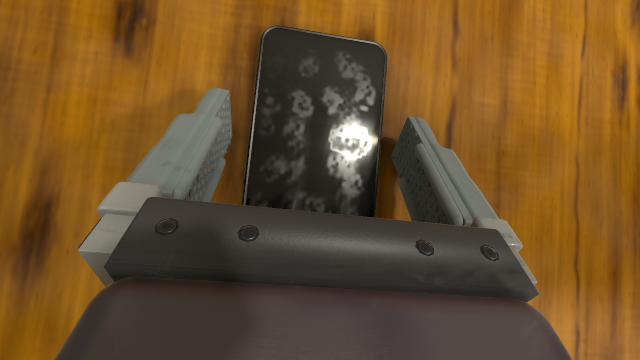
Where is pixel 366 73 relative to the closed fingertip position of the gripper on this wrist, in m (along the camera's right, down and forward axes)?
(0.029, -0.034, 0.011)

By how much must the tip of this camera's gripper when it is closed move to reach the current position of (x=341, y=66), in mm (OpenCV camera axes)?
(14, -38, 9)

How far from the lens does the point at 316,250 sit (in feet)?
0.200

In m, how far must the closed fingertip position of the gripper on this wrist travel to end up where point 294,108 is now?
0.018

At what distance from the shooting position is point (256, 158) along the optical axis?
0.150m

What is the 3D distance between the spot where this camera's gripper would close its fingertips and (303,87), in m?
0.026

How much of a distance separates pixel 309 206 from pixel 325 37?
10.1 centimetres

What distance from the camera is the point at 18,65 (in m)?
0.147

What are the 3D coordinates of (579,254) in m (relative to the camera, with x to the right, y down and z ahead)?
(0.179, 0.051, 0.184)

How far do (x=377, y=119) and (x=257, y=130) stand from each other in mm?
71

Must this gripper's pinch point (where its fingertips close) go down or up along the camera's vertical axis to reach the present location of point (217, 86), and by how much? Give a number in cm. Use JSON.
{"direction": "up", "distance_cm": 2.6}

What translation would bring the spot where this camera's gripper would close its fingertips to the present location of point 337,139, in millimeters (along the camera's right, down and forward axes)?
(11, 7, 6)

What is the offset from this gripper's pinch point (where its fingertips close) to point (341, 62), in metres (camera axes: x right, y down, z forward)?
(0.014, -0.040, 0.010)

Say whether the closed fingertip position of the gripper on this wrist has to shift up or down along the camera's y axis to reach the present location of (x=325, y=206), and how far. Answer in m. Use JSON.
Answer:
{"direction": "down", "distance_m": 0.046}

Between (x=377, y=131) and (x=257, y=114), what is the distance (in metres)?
0.071

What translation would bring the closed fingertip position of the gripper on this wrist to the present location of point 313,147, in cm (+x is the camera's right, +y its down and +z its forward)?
(-0.3, 1.2, 0.4)

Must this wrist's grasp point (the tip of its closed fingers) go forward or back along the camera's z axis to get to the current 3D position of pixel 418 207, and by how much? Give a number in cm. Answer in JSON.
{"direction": "back", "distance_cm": 2.6}

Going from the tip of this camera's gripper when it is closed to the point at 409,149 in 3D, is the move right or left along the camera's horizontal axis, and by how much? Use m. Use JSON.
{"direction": "right", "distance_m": 0.048}

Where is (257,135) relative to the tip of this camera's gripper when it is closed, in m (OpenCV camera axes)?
(-0.034, 0.005, 0.001)

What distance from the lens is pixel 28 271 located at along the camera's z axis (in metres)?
0.142
